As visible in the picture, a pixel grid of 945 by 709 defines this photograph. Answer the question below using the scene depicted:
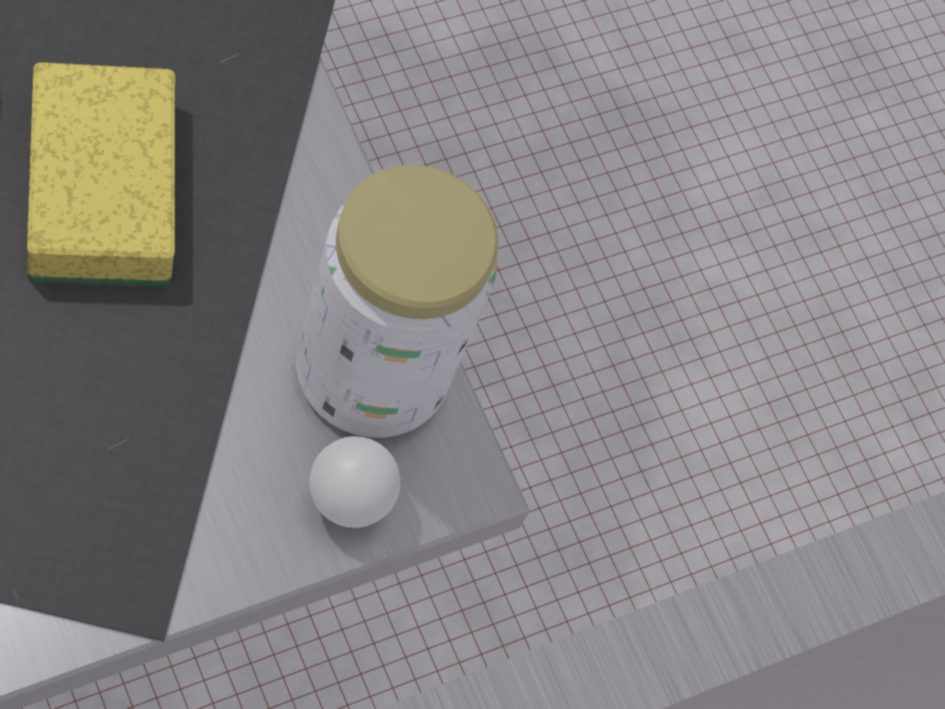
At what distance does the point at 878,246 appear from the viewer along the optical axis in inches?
83.20

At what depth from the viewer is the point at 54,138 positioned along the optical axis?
1.021m

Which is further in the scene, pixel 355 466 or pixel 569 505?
pixel 569 505

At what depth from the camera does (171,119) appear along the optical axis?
3.404 ft

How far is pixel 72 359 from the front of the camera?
1011 millimetres

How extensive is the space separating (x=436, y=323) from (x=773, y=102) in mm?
1316

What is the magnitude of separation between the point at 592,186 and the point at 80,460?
3.780 ft

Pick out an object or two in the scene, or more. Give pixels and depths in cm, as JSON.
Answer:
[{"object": "jar", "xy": [396, 299], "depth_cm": 89.6}, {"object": "sponge", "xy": [101, 175], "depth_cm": 101.7}]

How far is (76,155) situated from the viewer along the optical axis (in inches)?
40.11

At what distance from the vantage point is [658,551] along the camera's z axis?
1928mm

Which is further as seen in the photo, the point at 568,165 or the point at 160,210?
the point at 568,165

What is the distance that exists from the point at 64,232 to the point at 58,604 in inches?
6.99

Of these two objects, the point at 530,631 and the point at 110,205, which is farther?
the point at 530,631

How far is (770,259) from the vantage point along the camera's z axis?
2083mm

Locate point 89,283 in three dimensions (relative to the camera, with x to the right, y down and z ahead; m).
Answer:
(-0.188, -0.035, 1.027)

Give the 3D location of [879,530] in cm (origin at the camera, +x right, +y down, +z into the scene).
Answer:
(8.5, 3.7, 43.5)

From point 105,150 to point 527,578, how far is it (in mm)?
948

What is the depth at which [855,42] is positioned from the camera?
2.217 metres
